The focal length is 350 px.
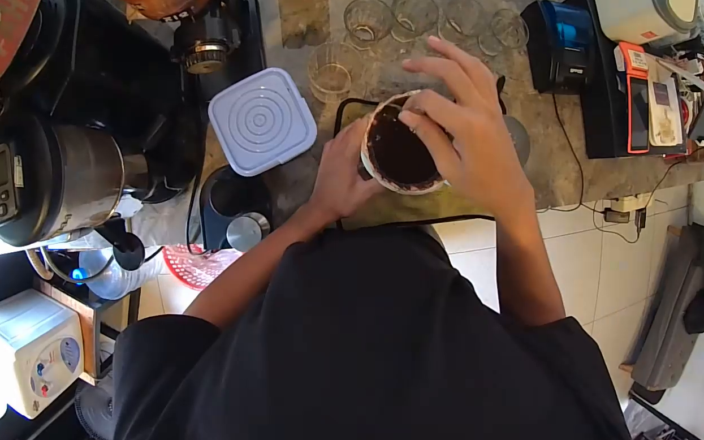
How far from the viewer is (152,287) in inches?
57.18

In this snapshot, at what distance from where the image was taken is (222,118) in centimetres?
36.5

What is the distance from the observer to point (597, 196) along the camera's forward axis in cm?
63.7

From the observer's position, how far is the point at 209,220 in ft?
1.844

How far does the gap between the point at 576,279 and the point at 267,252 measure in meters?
1.969

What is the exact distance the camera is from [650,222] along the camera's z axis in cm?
172.2

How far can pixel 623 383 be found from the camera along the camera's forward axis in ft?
6.561

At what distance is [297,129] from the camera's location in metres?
0.377

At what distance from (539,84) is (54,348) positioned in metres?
1.661

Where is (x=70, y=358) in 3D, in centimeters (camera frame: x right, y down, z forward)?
(-104.3, 55.8, 90.9)

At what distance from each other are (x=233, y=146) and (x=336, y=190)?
16.2cm

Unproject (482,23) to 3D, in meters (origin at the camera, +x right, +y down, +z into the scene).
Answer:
(0.252, -0.365, 0.550)

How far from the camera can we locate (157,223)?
552mm

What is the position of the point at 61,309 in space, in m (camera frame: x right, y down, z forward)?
(-1.082, 0.372, 0.939)

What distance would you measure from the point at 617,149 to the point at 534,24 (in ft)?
0.976

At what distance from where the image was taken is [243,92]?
14.32 inches

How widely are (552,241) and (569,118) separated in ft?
4.285

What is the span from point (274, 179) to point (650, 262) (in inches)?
101.28
